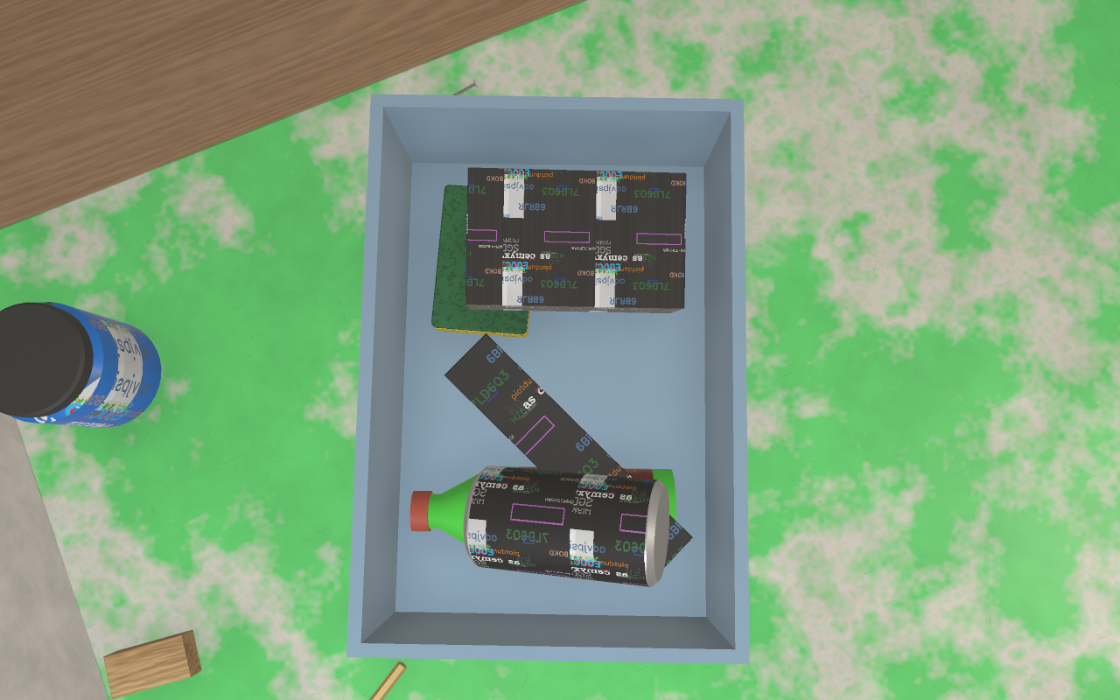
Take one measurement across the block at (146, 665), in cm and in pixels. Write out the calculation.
Real size ≈ 6.6 cm
Edge pixels: (108, 676), (197, 651)
Size in pixels = √((197 − 108)² + (676 − 651)²) = 92 px
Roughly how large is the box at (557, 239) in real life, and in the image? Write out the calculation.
Real size ≈ 15.6 cm
Edge pixels: (466, 238), (684, 242)
Size in pixels = √((684 − 466)² + (242 − 238)²) = 218 px
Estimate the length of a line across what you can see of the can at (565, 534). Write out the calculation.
Real size ≈ 6.4 cm
Edge pixels: (561, 576), (571, 472)
Size in pixels = √((571 − 561)² + (576 − 472)²) = 104 px
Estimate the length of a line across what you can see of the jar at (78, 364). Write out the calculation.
Real size ≈ 8.3 cm
Edge pixels: (75, 425), (82, 310)
Size in pixels = √((82 − 75)² + (425 − 310)²) = 115 px
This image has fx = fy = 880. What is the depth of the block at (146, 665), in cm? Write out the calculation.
Depth = focal length × real size / size in pixels = 880 × 6.6 / 92 = 63.1 cm
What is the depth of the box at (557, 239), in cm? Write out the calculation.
Depth = focal length × real size / size in pixels = 880 × 15.6 / 218 = 63.0 cm
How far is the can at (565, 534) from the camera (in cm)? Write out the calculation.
Depth = focal length × real size / size in pixels = 880 × 6.4 / 104 = 54.2 cm
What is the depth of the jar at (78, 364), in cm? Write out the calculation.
Depth = focal length × real size / size in pixels = 880 × 8.3 / 115 = 63.5 cm
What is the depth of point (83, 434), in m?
0.705
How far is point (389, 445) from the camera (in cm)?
65.3
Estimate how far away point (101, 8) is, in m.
1.575
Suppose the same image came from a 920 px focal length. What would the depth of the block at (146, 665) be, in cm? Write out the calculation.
Depth = focal length × real size / size in pixels = 920 × 6.6 / 92 = 66.0 cm
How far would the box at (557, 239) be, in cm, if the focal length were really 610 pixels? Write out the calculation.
Depth = focal length × real size / size in pixels = 610 × 15.6 / 218 = 43.7 cm
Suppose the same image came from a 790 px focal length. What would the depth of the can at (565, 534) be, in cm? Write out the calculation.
Depth = focal length × real size / size in pixels = 790 × 6.4 / 104 = 48.6 cm
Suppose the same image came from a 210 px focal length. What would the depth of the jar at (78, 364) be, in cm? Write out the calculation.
Depth = focal length × real size / size in pixels = 210 × 8.3 / 115 = 15.2 cm
